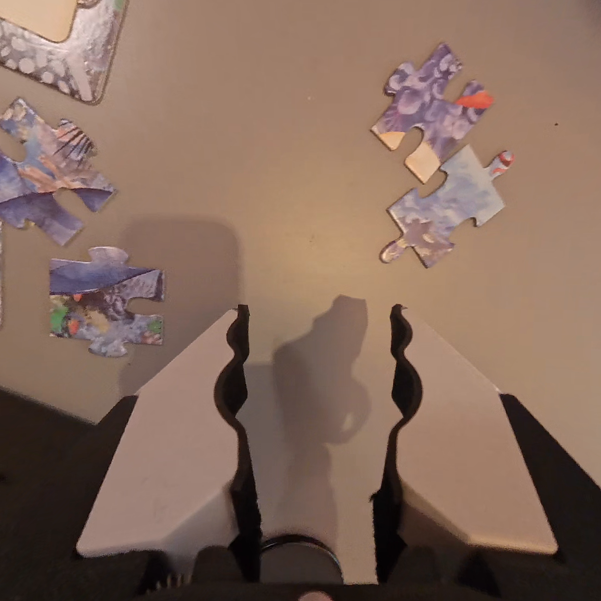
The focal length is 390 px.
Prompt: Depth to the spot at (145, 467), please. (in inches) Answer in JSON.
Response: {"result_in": 2.8}

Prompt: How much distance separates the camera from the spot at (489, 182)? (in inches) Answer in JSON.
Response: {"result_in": 7.3}

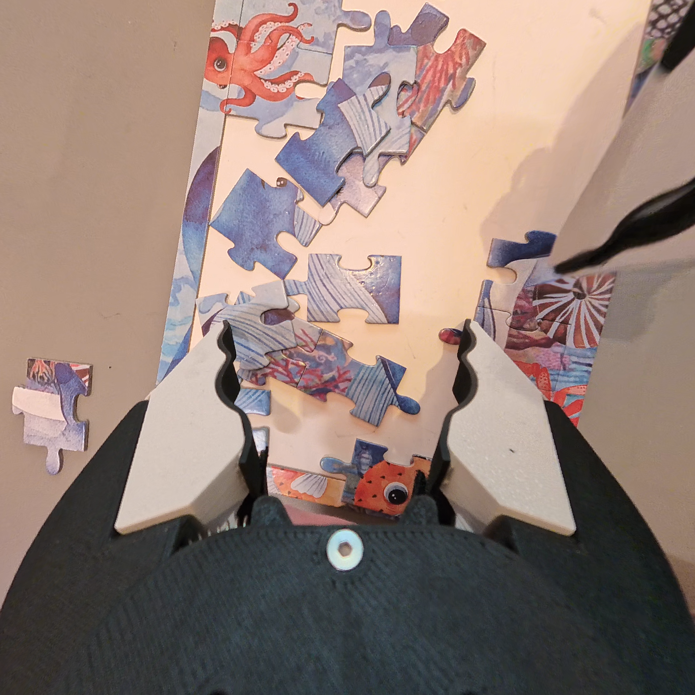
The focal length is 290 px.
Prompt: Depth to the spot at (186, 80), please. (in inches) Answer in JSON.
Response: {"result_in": 5.6}

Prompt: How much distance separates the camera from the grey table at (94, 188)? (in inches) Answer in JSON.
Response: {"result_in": 5.8}

